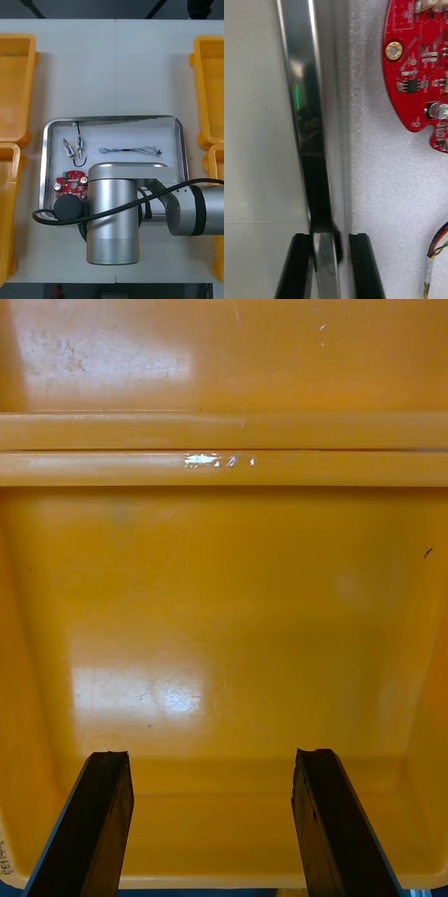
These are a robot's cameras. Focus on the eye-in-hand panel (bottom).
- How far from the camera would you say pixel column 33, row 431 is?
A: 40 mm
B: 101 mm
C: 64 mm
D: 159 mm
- D
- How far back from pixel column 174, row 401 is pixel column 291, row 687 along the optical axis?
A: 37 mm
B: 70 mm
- B
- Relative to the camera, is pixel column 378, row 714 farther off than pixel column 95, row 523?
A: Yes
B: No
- A
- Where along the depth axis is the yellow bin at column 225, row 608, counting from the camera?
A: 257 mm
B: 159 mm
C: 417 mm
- A
